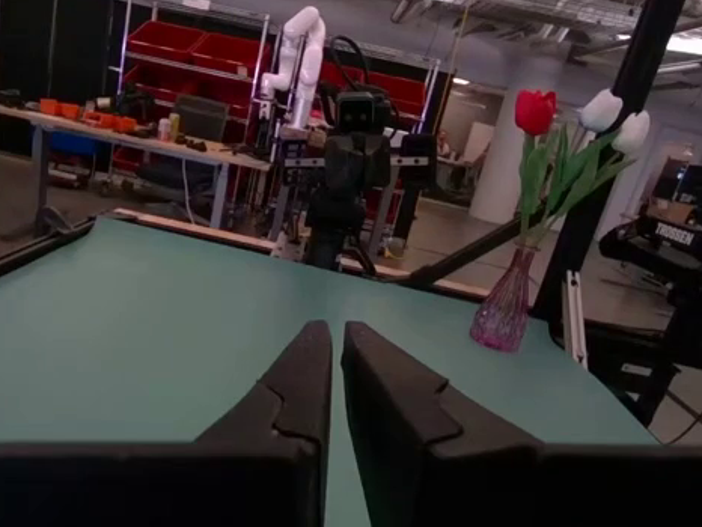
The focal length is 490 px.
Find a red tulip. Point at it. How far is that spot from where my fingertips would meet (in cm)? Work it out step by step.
Where the fingertips would meet: pixel (342, 347), depth ~ 11.0 cm
Red tulip: pixel (537, 107), depth ~ 55.6 cm
Ahead = object depth - fingertip depth = 55.6 - 11.0 = 44.6 cm
Right of the fingertips ~ 26.6 cm
Down from the fingertips ~ -19.6 cm
Straight-line distance = sqrt(ahead**2 + right**2 + down**2) = sqrt(44.6**2 + 26.6**2 + (-19.6)**2) = 55.5 cm
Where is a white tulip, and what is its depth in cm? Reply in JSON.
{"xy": [600, 113], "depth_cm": 57.0}
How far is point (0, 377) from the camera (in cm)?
38.9
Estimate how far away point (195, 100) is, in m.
3.610
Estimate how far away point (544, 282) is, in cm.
76.1
